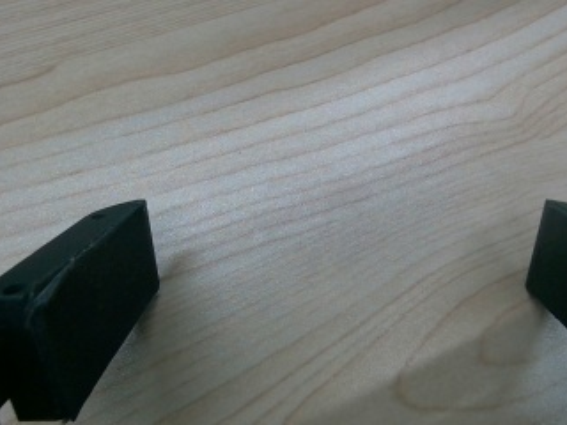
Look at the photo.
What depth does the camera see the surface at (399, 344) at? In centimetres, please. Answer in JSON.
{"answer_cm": 8.1}
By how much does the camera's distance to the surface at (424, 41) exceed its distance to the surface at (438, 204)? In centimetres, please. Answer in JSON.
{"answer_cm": 2.2}
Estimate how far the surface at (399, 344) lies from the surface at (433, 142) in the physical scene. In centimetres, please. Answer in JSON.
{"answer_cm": 5.3}
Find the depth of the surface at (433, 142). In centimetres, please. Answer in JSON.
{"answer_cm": 10.1}
